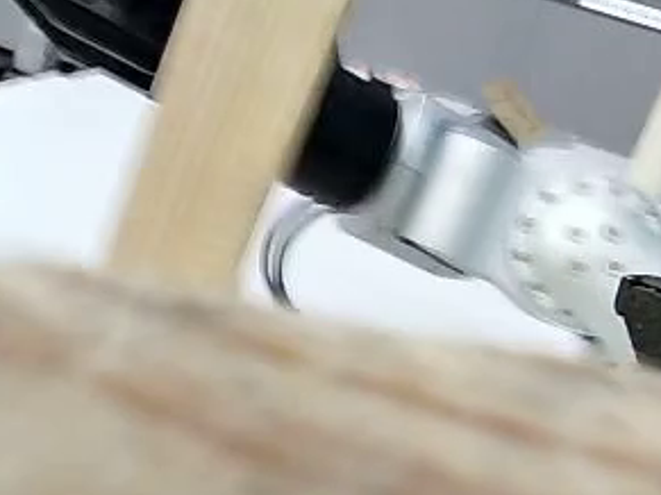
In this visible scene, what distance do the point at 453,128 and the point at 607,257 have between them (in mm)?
65

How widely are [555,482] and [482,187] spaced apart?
0.173 m

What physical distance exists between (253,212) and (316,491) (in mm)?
165

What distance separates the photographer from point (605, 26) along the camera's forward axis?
2298 mm

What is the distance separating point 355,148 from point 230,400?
17.1 centimetres

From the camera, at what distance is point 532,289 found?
0.772 feet

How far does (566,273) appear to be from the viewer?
0.225 metres

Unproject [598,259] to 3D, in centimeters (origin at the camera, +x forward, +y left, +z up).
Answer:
(21.8, -8.3, -0.4)

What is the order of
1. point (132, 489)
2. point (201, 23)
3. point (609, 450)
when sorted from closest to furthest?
point (132, 489), point (609, 450), point (201, 23)

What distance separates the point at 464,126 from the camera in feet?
0.783

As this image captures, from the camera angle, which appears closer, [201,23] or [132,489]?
[132,489]

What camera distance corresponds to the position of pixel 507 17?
235.5cm

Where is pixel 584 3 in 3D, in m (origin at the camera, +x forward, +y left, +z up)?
(2.291, -0.834, 0.804)

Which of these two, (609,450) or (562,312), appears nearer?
(609,450)

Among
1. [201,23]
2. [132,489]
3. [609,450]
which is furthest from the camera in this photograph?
[201,23]

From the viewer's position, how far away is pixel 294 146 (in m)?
0.220

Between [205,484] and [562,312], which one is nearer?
[205,484]

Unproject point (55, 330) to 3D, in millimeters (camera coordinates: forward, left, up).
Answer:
(68, 28, -8)

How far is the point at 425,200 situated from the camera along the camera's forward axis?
23.6 cm

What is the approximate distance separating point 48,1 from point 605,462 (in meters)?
0.178

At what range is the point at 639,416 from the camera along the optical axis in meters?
0.078

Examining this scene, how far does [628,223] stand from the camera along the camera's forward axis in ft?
0.723

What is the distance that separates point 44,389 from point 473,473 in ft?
0.137
